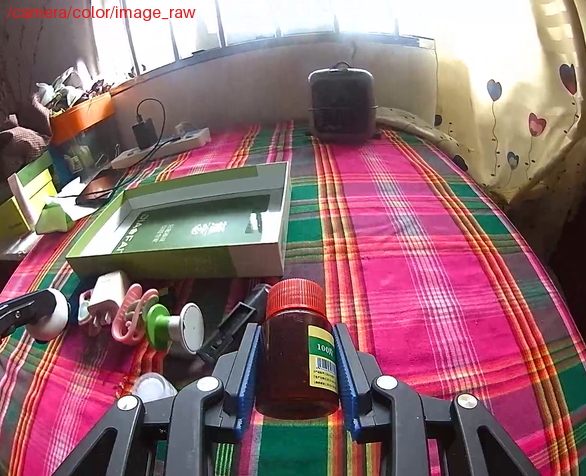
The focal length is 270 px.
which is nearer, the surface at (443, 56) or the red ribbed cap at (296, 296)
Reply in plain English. Pretty sure it's the red ribbed cap at (296, 296).
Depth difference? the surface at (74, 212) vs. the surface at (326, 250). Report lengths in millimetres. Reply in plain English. About 109 mm further away.
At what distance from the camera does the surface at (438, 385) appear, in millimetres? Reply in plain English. That's 126 mm.
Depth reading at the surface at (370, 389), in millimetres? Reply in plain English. About 70 mm.
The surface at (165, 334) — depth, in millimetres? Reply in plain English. The depth is 156 mm.
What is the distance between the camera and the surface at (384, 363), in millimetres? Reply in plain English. The depth is 147 mm.
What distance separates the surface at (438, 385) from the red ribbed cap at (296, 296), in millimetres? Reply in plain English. About 107 mm.
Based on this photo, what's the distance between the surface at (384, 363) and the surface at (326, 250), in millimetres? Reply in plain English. Estimated: 113 mm.
